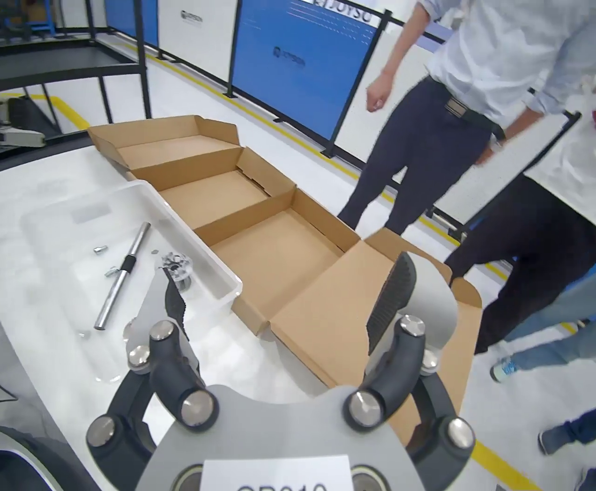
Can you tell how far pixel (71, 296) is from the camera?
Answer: The camera is 32.6 centimeters from pixel (71, 296).
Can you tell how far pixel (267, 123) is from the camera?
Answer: The camera is 228.0 centimeters from pixel (267, 123).
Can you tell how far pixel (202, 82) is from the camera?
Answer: The camera is 254.1 centimeters from pixel (202, 82).
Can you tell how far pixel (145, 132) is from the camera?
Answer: The camera is 61.5 centimeters from pixel (145, 132).
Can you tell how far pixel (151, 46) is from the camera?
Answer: The camera is 269.0 centimeters from pixel (151, 46).
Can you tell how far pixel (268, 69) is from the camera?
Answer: The camera is 212.5 centimeters from pixel (268, 69).
